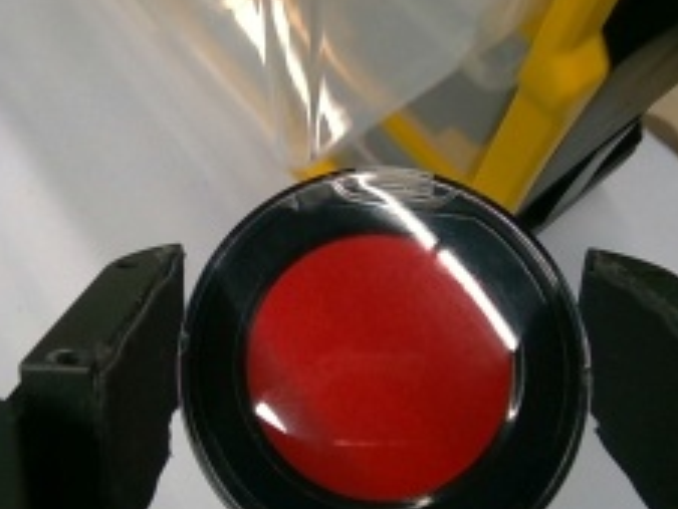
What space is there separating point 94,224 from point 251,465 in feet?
1.068

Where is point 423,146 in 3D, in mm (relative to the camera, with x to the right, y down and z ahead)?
(35, -46, 277)

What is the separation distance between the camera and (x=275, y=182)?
0.392 m

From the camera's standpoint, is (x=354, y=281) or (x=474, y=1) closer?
(x=354, y=281)

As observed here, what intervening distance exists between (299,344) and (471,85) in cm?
16.4

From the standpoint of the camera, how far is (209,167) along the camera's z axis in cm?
39.3

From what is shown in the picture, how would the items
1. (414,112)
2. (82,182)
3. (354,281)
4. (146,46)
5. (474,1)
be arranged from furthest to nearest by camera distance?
(146,46)
(82,182)
(414,112)
(474,1)
(354,281)

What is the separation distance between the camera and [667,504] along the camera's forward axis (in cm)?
7.7

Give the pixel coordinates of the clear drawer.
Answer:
(342, 16)

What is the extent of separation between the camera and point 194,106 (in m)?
0.410

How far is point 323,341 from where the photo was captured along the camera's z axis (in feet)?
0.272

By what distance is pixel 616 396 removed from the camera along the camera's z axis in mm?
88

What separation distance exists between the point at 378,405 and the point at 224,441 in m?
0.019

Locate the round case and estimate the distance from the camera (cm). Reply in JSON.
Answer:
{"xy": [381, 374], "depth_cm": 8.2}

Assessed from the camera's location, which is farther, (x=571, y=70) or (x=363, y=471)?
(x=571, y=70)

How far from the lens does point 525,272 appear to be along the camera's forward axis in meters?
0.086

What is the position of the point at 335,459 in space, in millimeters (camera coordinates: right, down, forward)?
(0, 25, 80)

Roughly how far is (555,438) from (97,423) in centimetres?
5.3

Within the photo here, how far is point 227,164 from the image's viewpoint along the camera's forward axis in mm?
395
